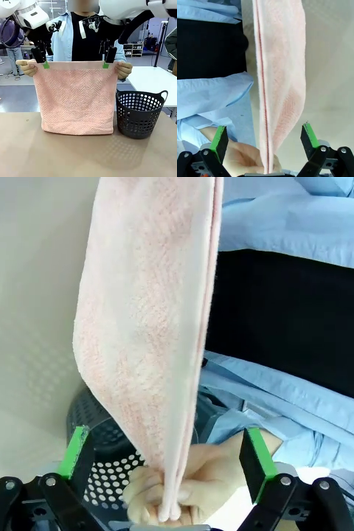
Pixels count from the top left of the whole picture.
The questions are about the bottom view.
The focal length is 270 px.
<question>Compute the depth of point [260, 304] in camera coordinates. I need it in cm. A rough figure will do.</question>
<answer>47 centimeters</answer>
<question>Work out how far point [260, 304] is from point [290, 279]. I need it in cm. A rough figure will do.</question>
<answer>8 centimeters</answer>
<question>Measure how far point [254, 374] and point [251, 323] are from each other. I need it in cm. A rough figure will do.</question>
<answer>10 centimeters</answer>
<question>Which of point [313, 360] or point [251, 323] is the shorter distance from the camera?</question>
<answer>point [313, 360]</answer>
<question>Compute the depth of point [254, 374] in camera coordinates. I need it in cm. A rough figure will do.</question>
<answer>49 centimeters</answer>
<question>Along the viewing direction, how far away is point [252, 210]? I need it in cm. A rough figure will do.</question>
<answer>43 centimeters</answer>
